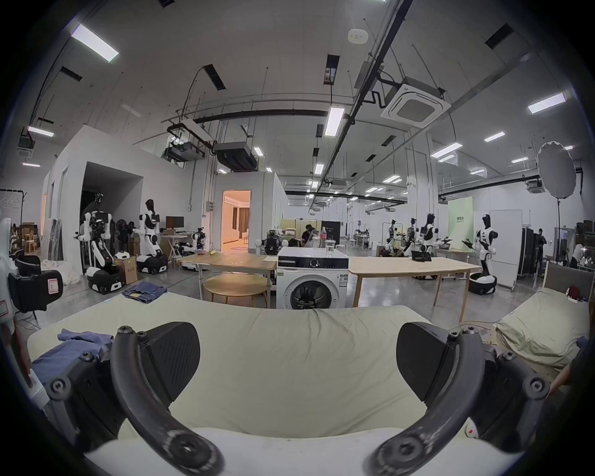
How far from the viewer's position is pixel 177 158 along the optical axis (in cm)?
481.0

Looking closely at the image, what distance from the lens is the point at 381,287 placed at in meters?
3.25

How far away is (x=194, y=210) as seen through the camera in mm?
5489

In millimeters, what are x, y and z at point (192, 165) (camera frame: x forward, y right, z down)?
(5385, -3854, -2686)

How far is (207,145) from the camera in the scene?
15.463 feet

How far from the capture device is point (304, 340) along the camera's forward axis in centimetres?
69.2

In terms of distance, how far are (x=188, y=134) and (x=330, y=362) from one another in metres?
6.46

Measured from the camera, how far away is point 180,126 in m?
3.26

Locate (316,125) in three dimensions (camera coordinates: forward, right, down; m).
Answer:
(6.115, 0.750, -4.514)

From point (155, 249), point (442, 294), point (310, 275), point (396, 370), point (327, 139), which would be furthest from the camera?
point (327, 139)

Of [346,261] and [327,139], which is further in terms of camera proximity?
[327,139]

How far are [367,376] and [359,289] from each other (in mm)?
1013

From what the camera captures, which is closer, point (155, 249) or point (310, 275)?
point (310, 275)

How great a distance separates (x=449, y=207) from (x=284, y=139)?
7061mm

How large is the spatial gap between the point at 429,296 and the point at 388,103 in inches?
136.39

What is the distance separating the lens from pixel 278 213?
7556 mm

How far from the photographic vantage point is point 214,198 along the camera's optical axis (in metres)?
6.21

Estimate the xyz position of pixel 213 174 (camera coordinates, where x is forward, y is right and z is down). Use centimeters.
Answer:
(588.4, -318.3, -241.6)

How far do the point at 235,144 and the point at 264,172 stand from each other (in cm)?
176.1

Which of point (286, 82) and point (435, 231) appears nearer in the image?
point (435, 231)

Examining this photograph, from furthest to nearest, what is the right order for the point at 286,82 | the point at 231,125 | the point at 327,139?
1. the point at 327,139
2. the point at 231,125
3. the point at 286,82

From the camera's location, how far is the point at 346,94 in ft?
12.67

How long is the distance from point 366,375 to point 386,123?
7.49 m
